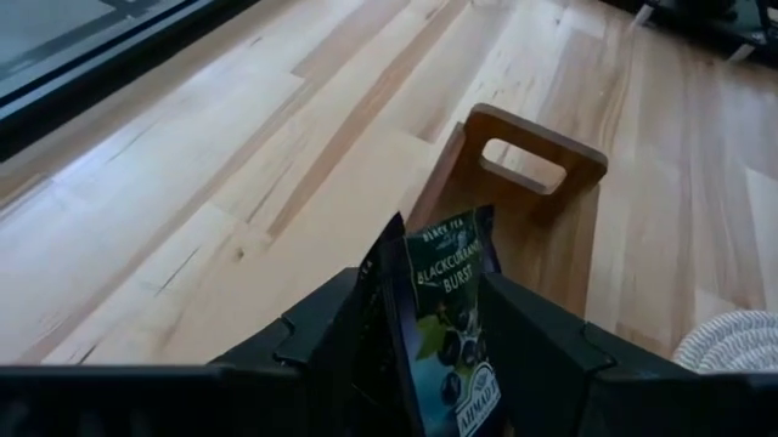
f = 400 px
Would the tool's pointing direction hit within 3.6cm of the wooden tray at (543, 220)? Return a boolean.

False

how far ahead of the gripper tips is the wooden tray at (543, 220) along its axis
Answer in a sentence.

Depth-wise, along the approach, the wooden tray at (543, 220) lies in front of the fingers by 10.4cm.

